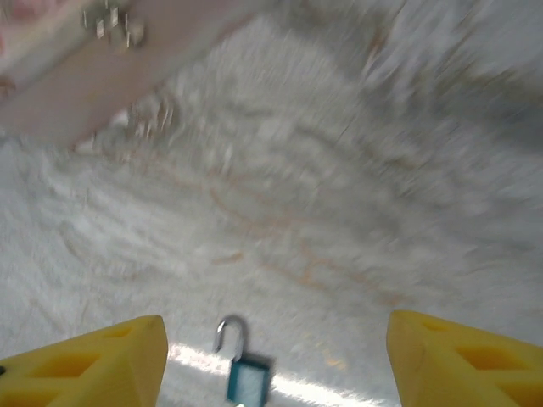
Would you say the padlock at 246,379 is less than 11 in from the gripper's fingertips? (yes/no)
yes
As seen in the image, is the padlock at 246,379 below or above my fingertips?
below
